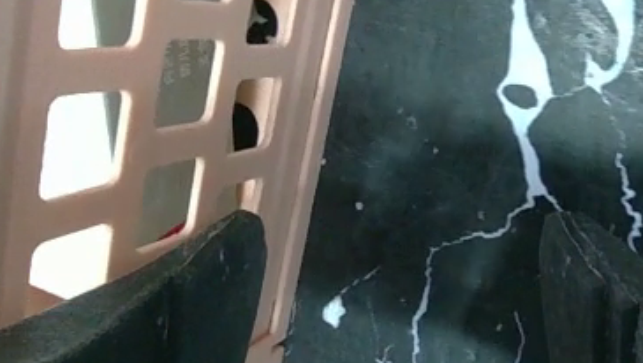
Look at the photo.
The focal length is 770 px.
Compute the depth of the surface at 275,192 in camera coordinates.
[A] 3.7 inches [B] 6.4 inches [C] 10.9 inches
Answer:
[B] 6.4 inches
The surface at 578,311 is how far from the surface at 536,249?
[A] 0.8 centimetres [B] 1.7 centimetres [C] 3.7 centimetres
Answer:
[C] 3.7 centimetres
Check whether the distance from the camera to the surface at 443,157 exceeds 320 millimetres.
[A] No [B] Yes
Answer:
[A] No
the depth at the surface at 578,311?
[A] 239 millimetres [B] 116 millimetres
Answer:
[B] 116 millimetres
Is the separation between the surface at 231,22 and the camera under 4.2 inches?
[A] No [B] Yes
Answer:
[A] No
